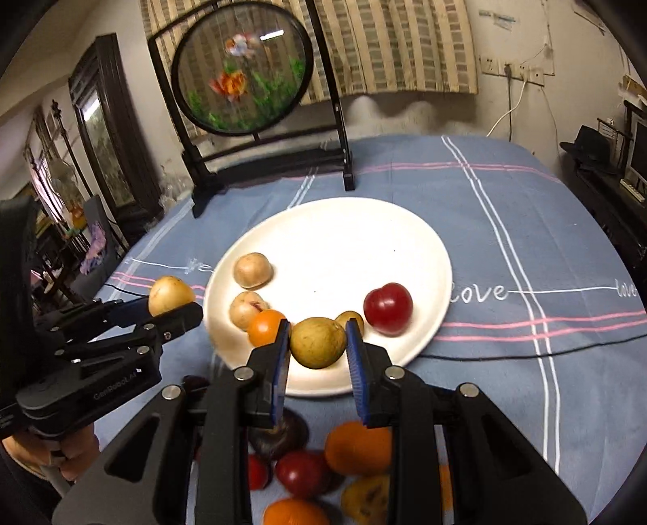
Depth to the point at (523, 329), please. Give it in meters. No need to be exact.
Roughly 0.16 meters.
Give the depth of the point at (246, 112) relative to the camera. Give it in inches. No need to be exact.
Roughly 16 inches.
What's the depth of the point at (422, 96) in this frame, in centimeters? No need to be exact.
Roughly 79 centimeters.
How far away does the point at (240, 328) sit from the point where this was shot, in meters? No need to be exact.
Roughly 0.23 meters.
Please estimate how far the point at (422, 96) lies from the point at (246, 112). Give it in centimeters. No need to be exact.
Roughly 79 centimeters.
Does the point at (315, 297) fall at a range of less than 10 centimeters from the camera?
No.
